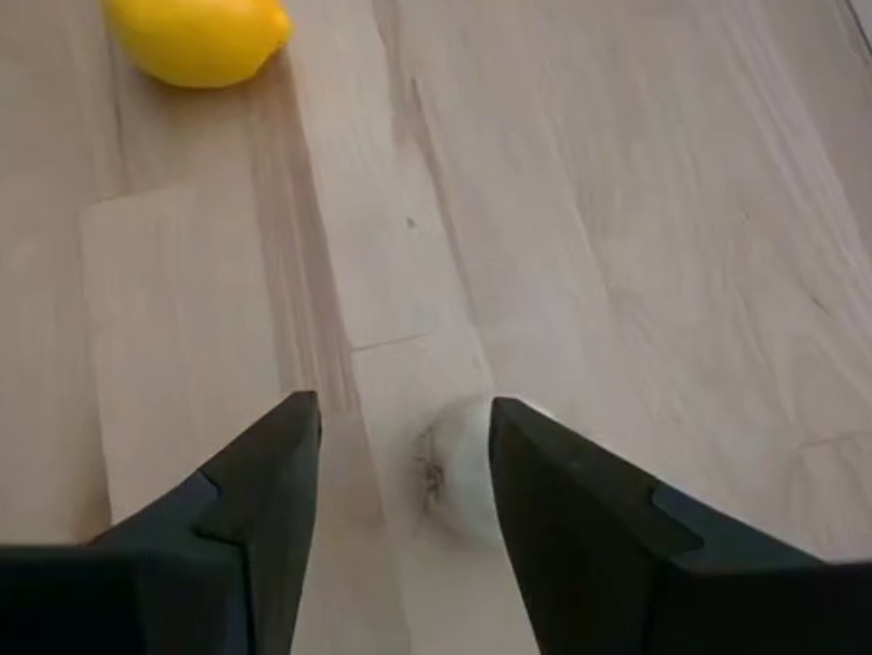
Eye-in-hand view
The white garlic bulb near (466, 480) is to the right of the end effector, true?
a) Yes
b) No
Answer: a
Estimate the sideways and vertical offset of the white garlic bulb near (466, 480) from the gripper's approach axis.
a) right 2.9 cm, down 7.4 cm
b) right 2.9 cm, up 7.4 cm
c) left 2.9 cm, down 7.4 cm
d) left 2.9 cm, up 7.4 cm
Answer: a
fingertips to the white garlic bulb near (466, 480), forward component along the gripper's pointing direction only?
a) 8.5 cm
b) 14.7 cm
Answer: a
